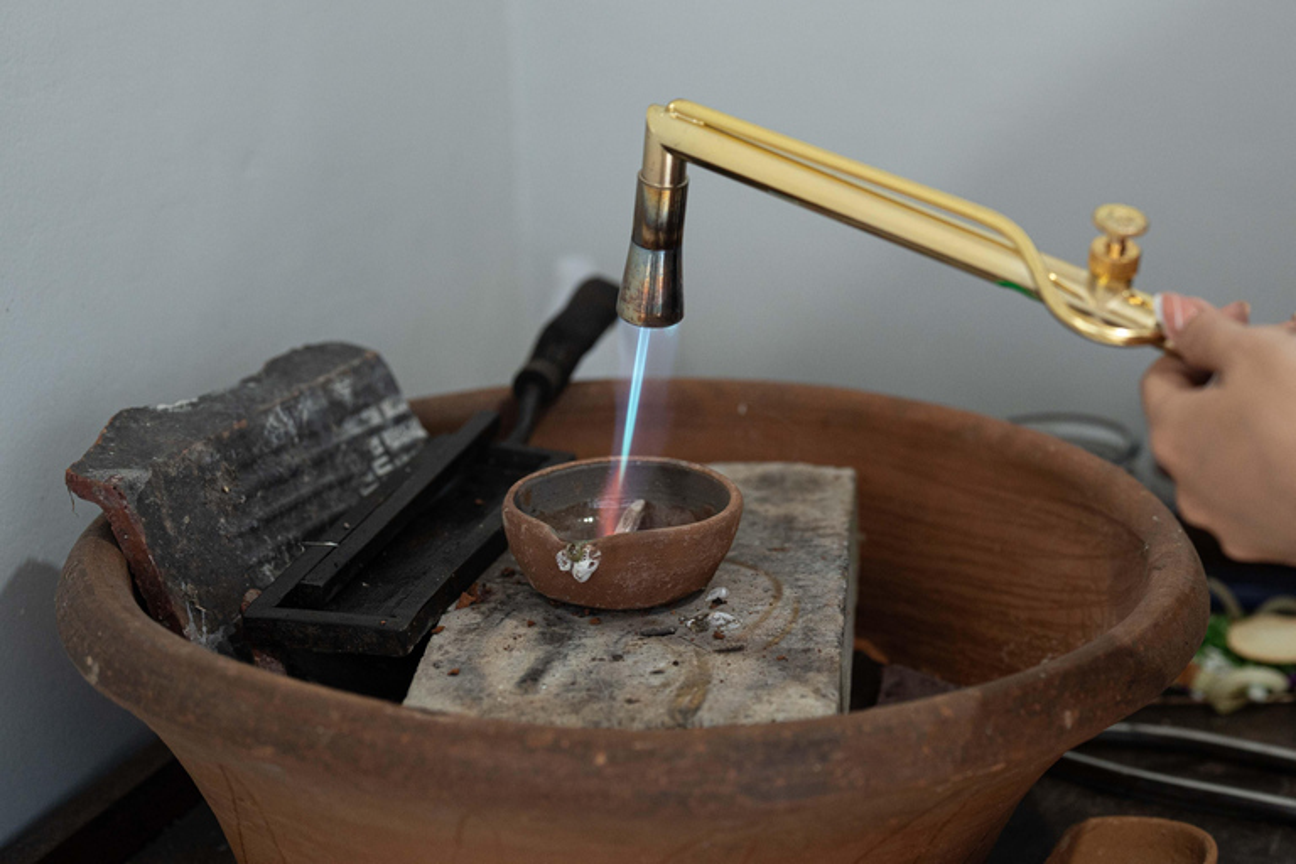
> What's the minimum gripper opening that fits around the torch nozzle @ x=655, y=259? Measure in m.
Approx. 0.019 m
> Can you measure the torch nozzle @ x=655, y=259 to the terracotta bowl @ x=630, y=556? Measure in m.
Approx. 0.109 m
